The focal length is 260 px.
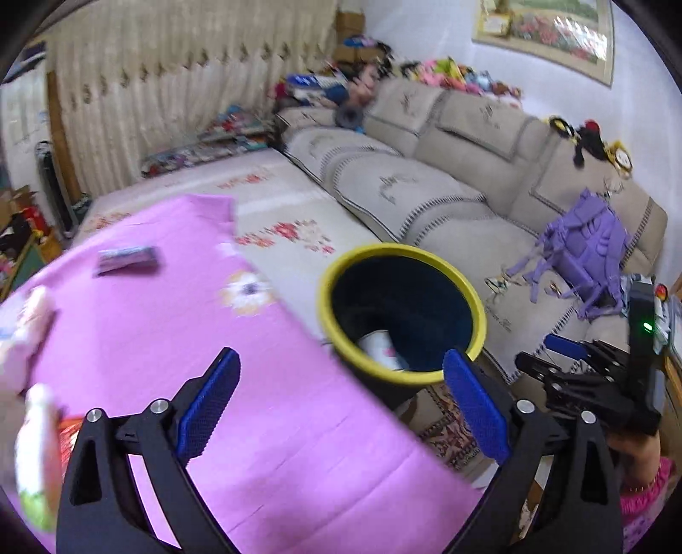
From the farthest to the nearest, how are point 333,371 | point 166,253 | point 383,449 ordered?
point 166,253 > point 333,371 > point 383,449

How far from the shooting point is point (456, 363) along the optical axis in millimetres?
96

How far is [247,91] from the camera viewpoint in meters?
1.948

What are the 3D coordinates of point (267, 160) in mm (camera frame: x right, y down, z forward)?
(-572, -980, 1915)

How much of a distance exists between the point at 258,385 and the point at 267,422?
33mm

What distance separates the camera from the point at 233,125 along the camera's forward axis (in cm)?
201.8

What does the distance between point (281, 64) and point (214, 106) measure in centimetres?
77.1

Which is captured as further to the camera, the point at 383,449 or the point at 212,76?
the point at 212,76

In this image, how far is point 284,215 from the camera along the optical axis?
4.320ft

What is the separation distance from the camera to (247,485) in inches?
5.29

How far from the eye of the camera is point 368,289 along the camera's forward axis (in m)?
0.436

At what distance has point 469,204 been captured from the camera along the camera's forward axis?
102.0 cm

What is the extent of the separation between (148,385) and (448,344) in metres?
0.404

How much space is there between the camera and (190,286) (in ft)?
0.839

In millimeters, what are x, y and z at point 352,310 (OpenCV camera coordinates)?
(25, 50, 444)

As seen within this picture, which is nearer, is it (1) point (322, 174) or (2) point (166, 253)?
(2) point (166, 253)

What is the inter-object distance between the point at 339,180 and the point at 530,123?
109.6 cm

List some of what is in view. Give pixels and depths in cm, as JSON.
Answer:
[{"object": "purple wrapper", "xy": [127, 259], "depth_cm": 24.6}]
